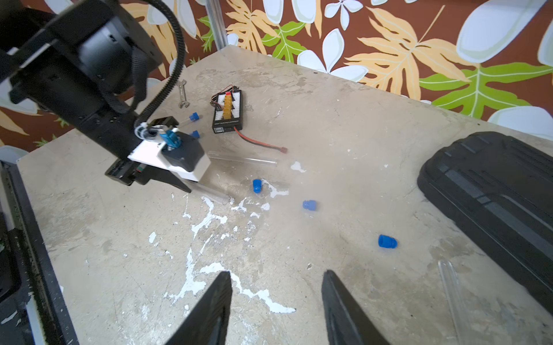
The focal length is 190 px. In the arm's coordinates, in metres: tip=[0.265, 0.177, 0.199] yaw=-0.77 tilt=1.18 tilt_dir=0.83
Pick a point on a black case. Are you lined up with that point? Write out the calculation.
Black case: pixel (494, 203)
Spot straight below the gripper: (289, 323)
Offset right in the image ≈ 0.253 m
Offset up in the image ≈ 0.104 m
Image right, in the arm's axes = (cos(yaw), sin(yaw)) = (cos(-0.77), sin(-0.77)) = (0.718, -0.696)
Image up, in the arm's axes = (-sin(yaw), cos(yaw)) = (0.696, 0.718)
Move = offset right × image right + offset up × image up = 0.253 × (0.718, -0.696) + 0.104 × (0.696, 0.718) = (0.254, -0.101) m
New position = tip + move = (0.265, 0.177) + (0.254, -0.101) = (0.519, 0.076) m
Distance to move = √(0.254² + (-0.101)²) = 0.273 m
Lined up (within 0.02 m)? 0.273 ≥ 0.02, so no
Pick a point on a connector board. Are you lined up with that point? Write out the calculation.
Connector board: pixel (228, 113)
Spot straight below the gripper: (289, 323)
Offset right in the image ≈ -0.126 m
Offset up in the image ≈ 0.373 m
Image right, in the arm's axes = (cos(yaw), sin(yaw)) = (cos(-0.77), sin(-0.77)) = (0.718, -0.696)
Image up, in the arm's axes = (-sin(yaw), cos(yaw)) = (0.696, 0.718)
Move = offset right × image right + offset up × image up = -0.126 × (0.718, -0.696) + 0.373 × (0.696, 0.718) = (0.169, 0.356) m
New position = tip + move = (0.265, 0.177) + (0.169, 0.356) = (0.434, 0.533) m
Distance to move = √(0.169² + 0.356²) = 0.394 m
Lined up (within 0.02 m)? 0.394 ≥ 0.02, so no
